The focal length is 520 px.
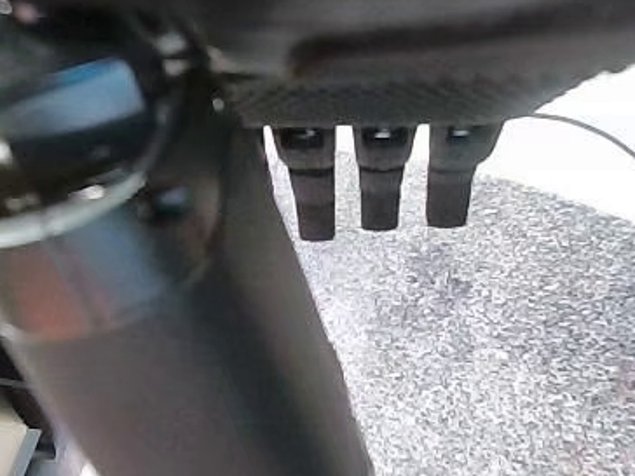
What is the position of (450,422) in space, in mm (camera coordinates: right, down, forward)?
(118, 164, 455)

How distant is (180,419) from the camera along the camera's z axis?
6.7 centimetres

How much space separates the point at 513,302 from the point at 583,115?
0.587 ft

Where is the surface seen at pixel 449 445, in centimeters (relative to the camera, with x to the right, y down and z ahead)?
(11.5, 18.2, 44.8)

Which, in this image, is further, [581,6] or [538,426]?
[538,426]

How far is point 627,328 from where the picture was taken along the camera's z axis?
0.384m

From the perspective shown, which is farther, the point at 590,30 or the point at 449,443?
the point at 449,443

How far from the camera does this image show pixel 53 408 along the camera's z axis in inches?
2.66

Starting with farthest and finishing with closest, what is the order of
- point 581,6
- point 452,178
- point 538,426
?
point 538,426 > point 452,178 > point 581,6

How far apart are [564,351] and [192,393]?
0.410 metres

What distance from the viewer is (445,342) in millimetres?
489

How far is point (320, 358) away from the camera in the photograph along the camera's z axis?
0.082 meters

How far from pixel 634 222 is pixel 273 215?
1.387 feet

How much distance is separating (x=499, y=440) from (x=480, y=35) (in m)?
0.430

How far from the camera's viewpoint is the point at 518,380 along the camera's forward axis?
0.426 m

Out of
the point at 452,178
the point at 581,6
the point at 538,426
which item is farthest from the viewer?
the point at 538,426

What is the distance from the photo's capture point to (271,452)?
0.075m

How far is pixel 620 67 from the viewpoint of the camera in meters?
0.063

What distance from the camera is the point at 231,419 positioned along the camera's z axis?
0.069m

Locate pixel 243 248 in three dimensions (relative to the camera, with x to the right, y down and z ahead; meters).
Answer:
(-0.009, 0.001, 0.064)

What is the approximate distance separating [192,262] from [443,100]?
0.037 m

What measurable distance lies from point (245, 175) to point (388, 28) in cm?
2.3

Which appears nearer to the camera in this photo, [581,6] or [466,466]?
[581,6]
